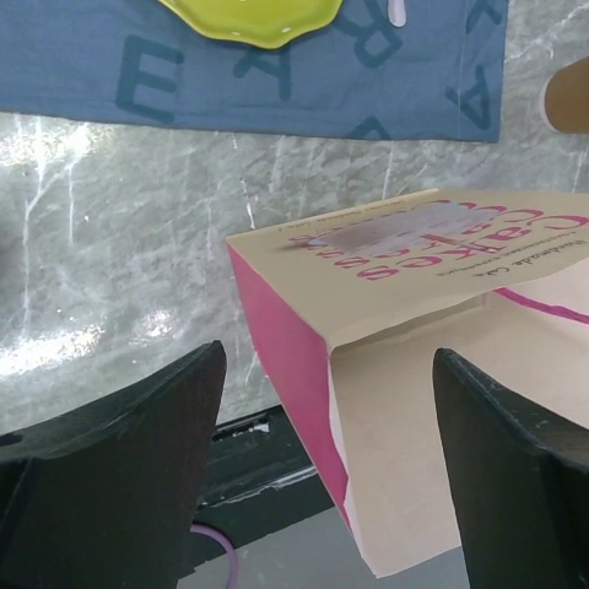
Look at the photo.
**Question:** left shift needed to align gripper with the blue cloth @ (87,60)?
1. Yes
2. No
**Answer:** 1

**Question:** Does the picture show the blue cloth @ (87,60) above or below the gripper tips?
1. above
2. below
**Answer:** 1

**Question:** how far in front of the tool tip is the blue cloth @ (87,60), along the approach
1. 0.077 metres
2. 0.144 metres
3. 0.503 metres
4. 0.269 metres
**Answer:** 4

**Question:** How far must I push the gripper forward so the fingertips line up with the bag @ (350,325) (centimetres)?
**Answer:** 1.7 centimetres

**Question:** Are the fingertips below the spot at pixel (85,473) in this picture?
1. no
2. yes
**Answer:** 1

